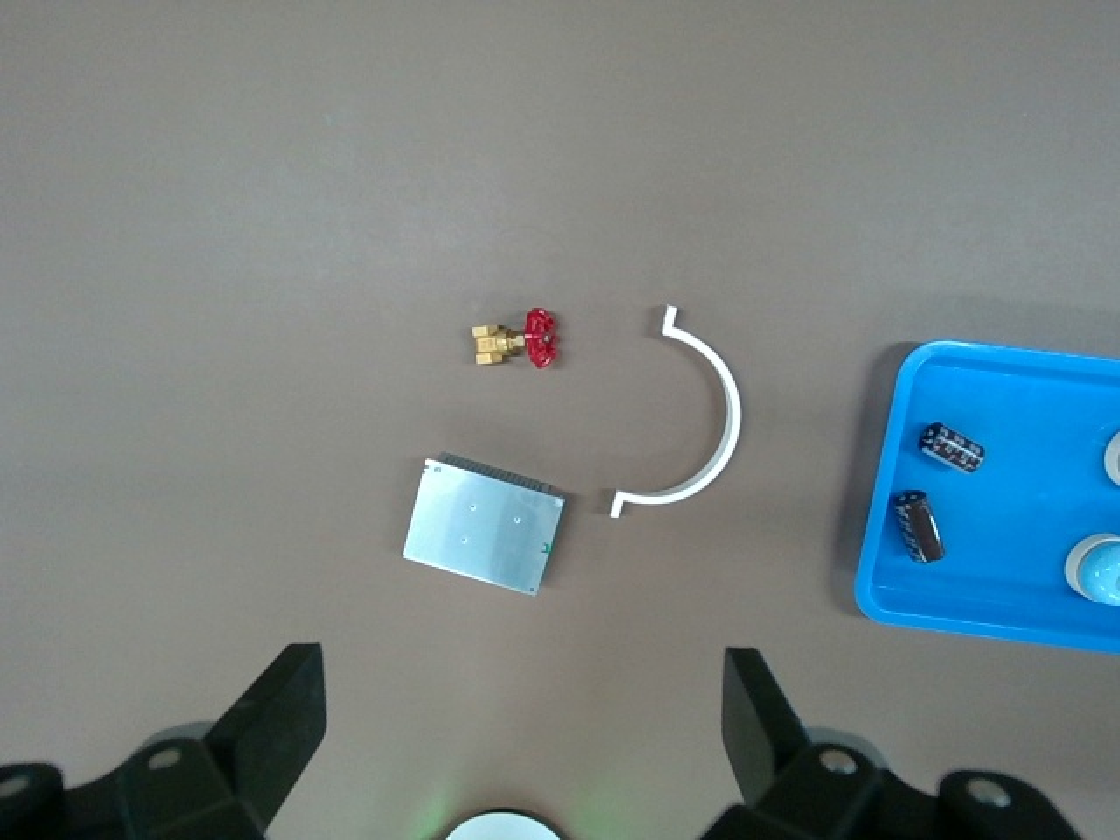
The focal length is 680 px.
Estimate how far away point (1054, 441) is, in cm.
61.3
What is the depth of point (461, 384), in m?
0.632
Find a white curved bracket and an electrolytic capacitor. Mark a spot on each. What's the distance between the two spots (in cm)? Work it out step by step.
White curved bracket: at (671, 331), depth ≈ 59.1 cm
Electrolytic capacitor: at (912, 506), depth ≈ 60.3 cm
Difference across the image ≈ 26.7 cm
Depth difference = 60.3 - 59.1 = 1.2 cm
Distance = √(difference across the image² + depth difference²) = √(26.7² + 1.2²) = 26.7 cm
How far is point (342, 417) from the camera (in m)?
0.643
